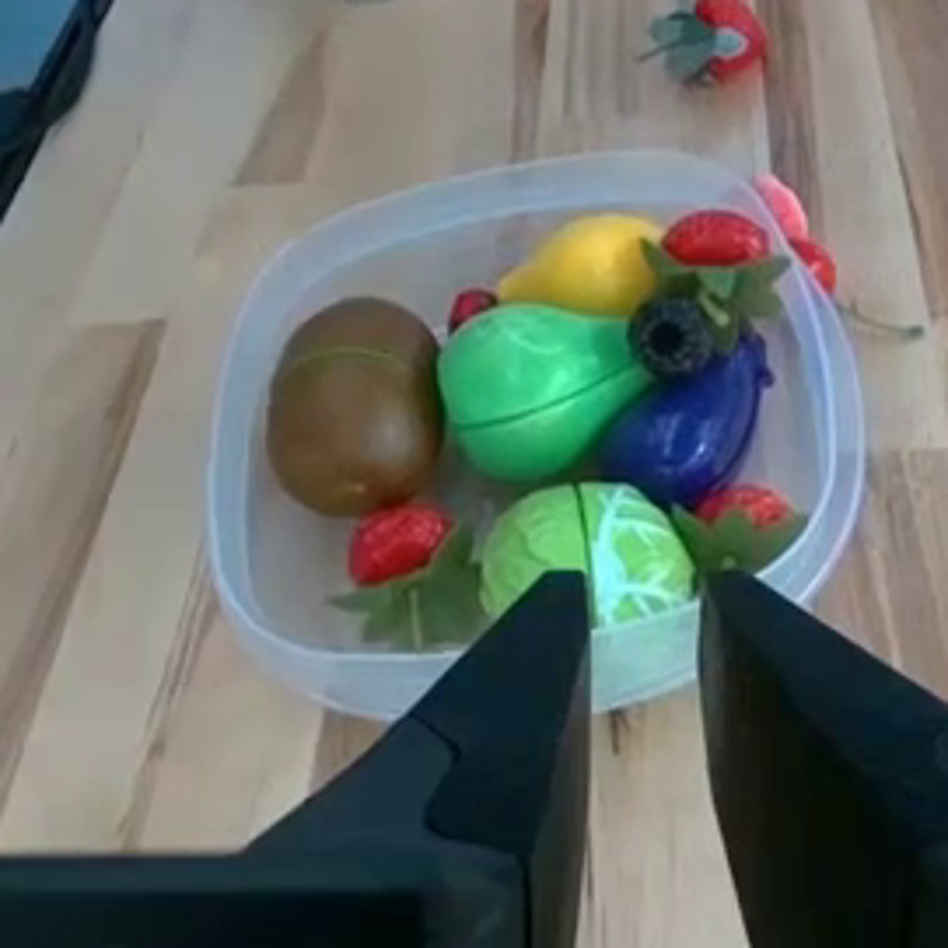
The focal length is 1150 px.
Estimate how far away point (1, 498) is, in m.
0.378
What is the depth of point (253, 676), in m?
0.320
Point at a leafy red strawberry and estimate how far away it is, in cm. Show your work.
Position in the image: (711, 40)
Edge pixels: (665, 64), (756, 19)
Apparent size = √((756 − 665)² + (64 − 19)²) = 102 px
Actual size ≈ 3.7 cm
Distance from the camera = focal length × actual size ÷ apparent size = 1150 × 3.7 ÷ 102 = 41.7 cm
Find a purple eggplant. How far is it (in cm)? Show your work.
Position in the image: (673, 453)
Edge pixels: (665, 383), (729, 479)
Apparent size = √((729 − 665)² + (479 − 383)²) = 115 px
Actual size ≈ 2.9 cm
Distance from the camera = focal length × actual size ÷ apparent size = 1150 × 2.9 ÷ 115 = 29.0 cm
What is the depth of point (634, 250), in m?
0.309
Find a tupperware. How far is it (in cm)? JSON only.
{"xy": [432, 243], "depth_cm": 40.2}
